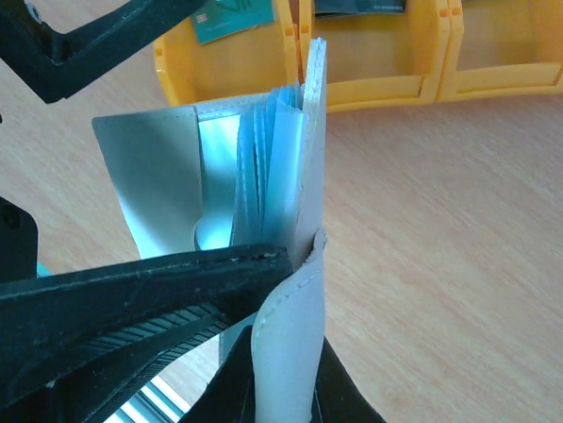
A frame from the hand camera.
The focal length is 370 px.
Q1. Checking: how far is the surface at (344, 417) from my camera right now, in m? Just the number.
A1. 0.054

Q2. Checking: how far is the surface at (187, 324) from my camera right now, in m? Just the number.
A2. 0.070

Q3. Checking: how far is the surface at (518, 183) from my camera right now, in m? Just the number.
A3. 0.362

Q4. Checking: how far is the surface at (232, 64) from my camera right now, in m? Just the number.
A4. 0.389

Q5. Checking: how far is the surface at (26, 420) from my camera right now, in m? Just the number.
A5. 0.077

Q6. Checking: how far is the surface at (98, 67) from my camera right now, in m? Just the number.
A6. 0.127

